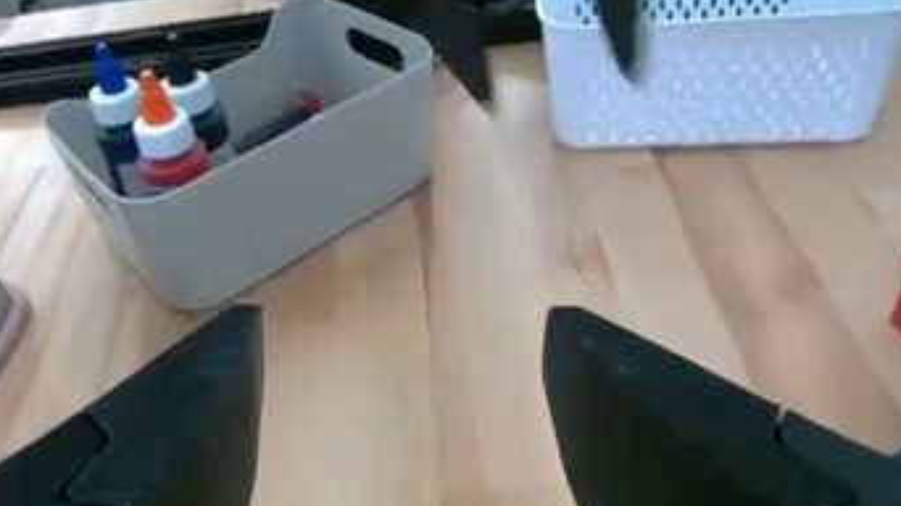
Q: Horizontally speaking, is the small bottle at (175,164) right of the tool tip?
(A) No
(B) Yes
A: A
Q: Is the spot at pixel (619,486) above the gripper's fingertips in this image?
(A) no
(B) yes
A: A
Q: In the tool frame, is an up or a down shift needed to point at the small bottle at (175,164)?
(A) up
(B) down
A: B
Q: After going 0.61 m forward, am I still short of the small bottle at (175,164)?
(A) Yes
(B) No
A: B
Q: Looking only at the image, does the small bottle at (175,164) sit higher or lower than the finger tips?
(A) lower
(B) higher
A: B
